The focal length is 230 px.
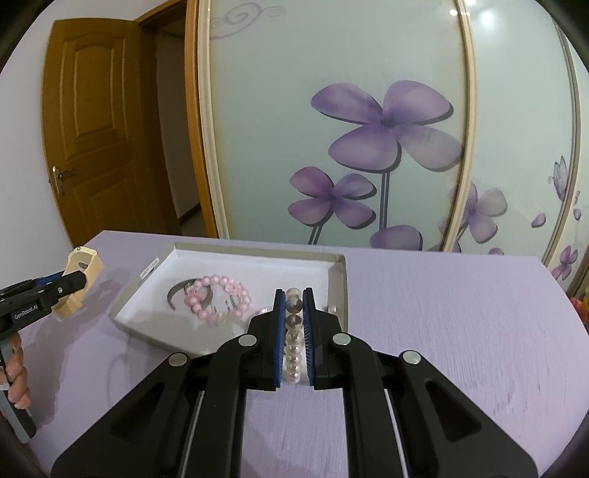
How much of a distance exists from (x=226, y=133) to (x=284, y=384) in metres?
0.673

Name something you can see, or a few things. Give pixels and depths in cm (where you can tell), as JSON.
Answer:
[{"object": "tray", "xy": [236, 254], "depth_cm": 35.5}, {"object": "pearl bracelet", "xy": [293, 353]}]

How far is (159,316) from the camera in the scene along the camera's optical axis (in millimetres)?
252

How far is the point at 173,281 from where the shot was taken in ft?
1.028

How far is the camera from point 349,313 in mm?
260

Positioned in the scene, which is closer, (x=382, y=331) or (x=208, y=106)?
(x=382, y=331)

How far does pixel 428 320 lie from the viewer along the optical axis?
0.235 m

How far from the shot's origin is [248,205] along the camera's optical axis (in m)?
0.749

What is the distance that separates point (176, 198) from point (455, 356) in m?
2.259

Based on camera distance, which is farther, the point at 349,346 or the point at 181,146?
the point at 181,146

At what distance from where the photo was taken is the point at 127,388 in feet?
0.506

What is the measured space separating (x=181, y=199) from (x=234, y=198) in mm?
1605

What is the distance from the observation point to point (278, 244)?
1.320 ft

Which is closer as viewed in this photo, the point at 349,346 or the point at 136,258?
the point at 349,346

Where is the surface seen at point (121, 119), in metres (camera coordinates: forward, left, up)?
(1.035, 1.163, 0.806)

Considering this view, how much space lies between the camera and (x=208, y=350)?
215 mm

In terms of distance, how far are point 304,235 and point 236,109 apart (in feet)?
1.540

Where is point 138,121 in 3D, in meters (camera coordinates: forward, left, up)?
(1.196, 1.135, 0.857)
